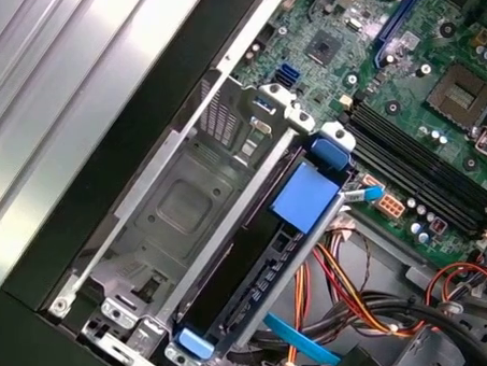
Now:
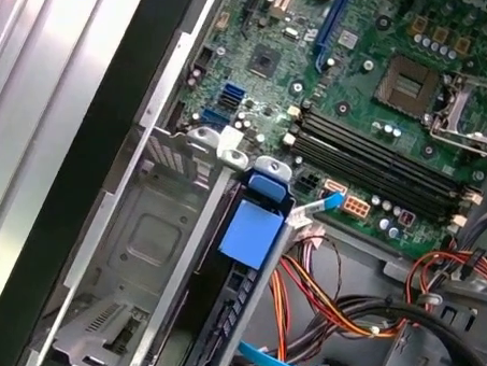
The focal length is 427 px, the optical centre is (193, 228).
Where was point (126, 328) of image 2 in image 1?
[148, 284]
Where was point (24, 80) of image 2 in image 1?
[81, 28]
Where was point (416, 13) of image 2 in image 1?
[482, 25]
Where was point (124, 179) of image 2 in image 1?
[191, 120]
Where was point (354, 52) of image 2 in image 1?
[413, 53]
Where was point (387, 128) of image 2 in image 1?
[434, 134]
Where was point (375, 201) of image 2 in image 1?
[411, 204]
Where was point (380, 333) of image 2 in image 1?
[397, 331]
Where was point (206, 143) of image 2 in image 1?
[277, 101]
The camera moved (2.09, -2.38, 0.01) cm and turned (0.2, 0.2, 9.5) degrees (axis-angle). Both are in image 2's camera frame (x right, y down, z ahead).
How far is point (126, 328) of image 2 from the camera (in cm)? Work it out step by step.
In image 1: (148, 284)
Lens distortion: small
Corrected for the turn = (148, 284) rotated by (-0.2, -0.2, -9.5) degrees = (156, 292)
Shift in y = 292 - 328 = -36 px
Pixels from centre = 292 - 228 = 64 px
Depth = (focal length · move down - pixels from centre · move ahead) / shift = (427 · (-2.38) - 64 · 0.01) / (-36) = (-1016.26 - 0.64) / (-36) = -1016.9 / (-36) = 28.2 cm
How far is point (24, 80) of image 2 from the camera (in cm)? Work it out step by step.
In image 1: (81, 28)
Lens distortion: small
Corrected for the turn = (81, 28) rotated by (-0.2, -0.2, -9.5) degrees = (48, 51)
Shift in y = 51 - 80 = -29 px
Pixels from centre = 51 - 228 = -177 px
Depth = (focal length · move down - pixels from centre · move ahead) / shift = (427 · (-2.38) - (-177) · 0.01) / (-29) = (-1016.26 - (-1.77)) / (-29) = -1014.49 / (-29) = 35.0 cm
